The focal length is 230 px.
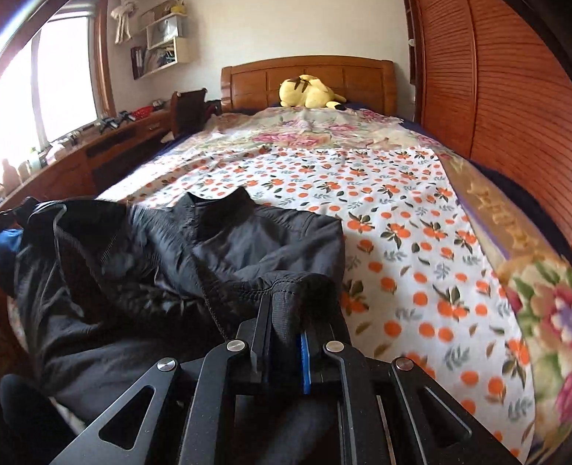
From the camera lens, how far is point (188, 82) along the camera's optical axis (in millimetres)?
1712

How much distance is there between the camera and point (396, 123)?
1227mm

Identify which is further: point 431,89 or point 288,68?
point 288,68

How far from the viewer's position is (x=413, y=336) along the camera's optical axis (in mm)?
220

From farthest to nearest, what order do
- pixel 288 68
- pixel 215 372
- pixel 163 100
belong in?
pixel 163 100 > pixel 288 68 > pixel 215 372

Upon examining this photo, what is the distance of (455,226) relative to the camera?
380 mm

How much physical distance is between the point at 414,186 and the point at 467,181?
181 mm

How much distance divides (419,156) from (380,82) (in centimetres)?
129.0

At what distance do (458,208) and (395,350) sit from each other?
0.41m

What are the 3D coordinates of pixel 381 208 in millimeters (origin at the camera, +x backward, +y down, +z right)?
(-459, -54, 206)

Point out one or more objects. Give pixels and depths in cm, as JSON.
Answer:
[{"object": "floral quilt", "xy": [309, 134], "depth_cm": 104.0}]

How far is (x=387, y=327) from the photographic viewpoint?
23.9cm

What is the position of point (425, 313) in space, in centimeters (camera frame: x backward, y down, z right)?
(-24.4, 10.4, 18.5)

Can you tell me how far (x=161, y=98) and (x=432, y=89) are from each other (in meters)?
2.40

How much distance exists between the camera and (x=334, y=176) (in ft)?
2.00

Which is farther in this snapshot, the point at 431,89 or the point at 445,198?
the point at 431,89

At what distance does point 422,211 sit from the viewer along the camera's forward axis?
1.434 ft

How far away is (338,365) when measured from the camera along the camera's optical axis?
2.65 inches
